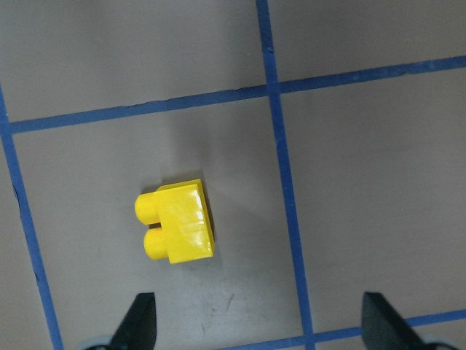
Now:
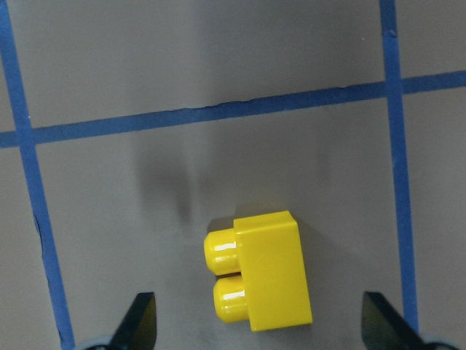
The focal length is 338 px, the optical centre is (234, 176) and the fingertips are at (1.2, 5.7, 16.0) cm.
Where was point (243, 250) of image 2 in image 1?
[161, 206]
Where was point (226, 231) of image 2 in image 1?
[151, 194]
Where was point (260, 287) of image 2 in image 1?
[175, 233]
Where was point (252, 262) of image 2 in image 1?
[168, 215]
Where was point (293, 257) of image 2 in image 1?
[197, 210]
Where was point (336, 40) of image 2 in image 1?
[228, 55]
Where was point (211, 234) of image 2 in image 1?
[140, 196]
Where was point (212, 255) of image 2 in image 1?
[141, 211]
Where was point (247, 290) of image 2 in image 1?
[166, 235]
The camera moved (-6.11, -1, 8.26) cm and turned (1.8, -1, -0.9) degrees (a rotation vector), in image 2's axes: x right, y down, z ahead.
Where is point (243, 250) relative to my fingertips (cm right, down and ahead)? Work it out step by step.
Match in image 1: (161, 206)
Lens distortion: small
Corrected for the turn = (161, 206) rotated by (-1.8, 1, 0.9) degrees = (166, 216)
Parallax in x = 166 − 243 = -77 px
Pixels from centre = 166 − 234 = -68 px
Depth = (focal length × move right − pixels from centre × move ahead) ÷ parallax = (338 × (-6.11) − (-68) × 8.26) ÷ (-77) = (-2065.18 − (-561.68)) ÷ (-77) = -1503.5 ÷ (-77) = 19.5 cm
Right of the camera = (x − centre x) × depth ÷ focal length = (243 − 234) × 19.5 ÷ 338 = 0.5 cm
Down from the camera = (y − centre y) × depth ÷ focal length = (250 − 176) × 19.5 ÷ 338 = 4.3 cm
Offset = (right, down, depth) − fingertips = (0.5, 4.3, 19.5) − (1.2, 5.7, 16.0) = (-0.7, -1.4, 3.5) cm
Would the fingertips close on that exact spot? no
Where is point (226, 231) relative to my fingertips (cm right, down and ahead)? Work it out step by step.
Match in image 1: (151, 194)
Lens distortion: small
Corrected for the turn = (151, 194) rotated by (-1.8, 1, 0.9) degrees = (157, 203)
Parallax in x = 157 − 226 = -69 px
Pixels from centre = 157 − 234 = -77 px
Depth = (focal length × move right − pixels from centre × move ahead) ÷ parallax = (338 × (-6.11) − (-77) × 8.26) ÷ (-69) = (-2065.18 − (-636.02)) ÷ (-69) = -1429.16 ÷ (-69) = 20.7 cm
Right of the camera = (x − centre x) × depth ÷ focal length = (226 − 234) × 20.7 ÷ 338 = -0.5 cm
Down from the camera = (y − centre y) × depth ÷ focal length = (231 − 176) × 20.7 ÷ 338 = 3.4 cm
Offset = (right, down, depth) − fingertips = (-0.5, 3.4, 20.7) − (1.2, 5.7, 16.0) = (-1.7, -2.3, 4.7) cm
Would the fingertips close on that exact spot? no
